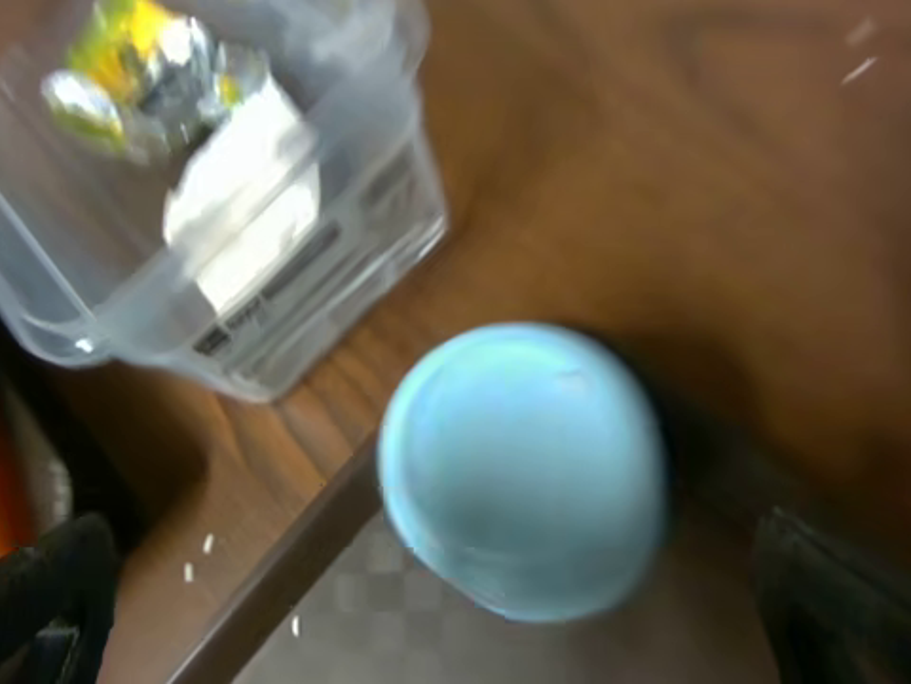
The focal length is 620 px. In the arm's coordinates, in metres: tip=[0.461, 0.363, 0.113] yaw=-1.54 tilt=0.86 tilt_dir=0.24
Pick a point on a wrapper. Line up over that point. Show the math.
Wrapper: at (141, 76)
Going straight down, the gripper lands at: (475, 575)
Offset right in the picture ≈ -0.168 m
Offset up in the picture ≈ 0.224 m
Picture right, in the arm's axes = (cos(yaw), sin(yaw)) = (cos(-1.54), sin(-1.54)) = (0.031, -1.000)
Picture up, in the arm's axes = (-sin(yaw), cos(yaw)) = (1.000, 0.031)
Move = offset right × picture right + offset up × picture up = -0.168 × (0.031, -1.000) + 0.224 × (1.000, 0.031) = (0.219, 0.175) m
Target = tip + move = (0.461, 0.363) + (0.219, 0.175) = (0.680, 0.538) m
Length of the move = √(0.219² + 0.175²) = 0.280 m
Lined up to begin with (within 0.02 m)? 0.280 ≥ 0.02, so no
